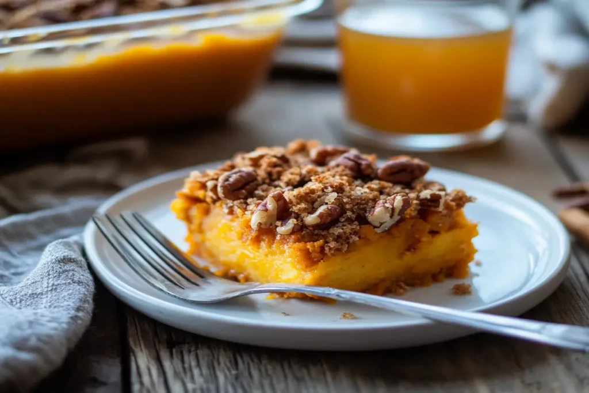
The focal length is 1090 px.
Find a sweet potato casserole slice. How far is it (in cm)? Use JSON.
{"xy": [327, 220], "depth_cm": 43.8}
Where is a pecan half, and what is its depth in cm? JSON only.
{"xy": [402, 170], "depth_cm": 47.7}
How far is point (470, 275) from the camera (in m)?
0.460
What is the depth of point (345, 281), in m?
0.443
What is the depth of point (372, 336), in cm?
39.8
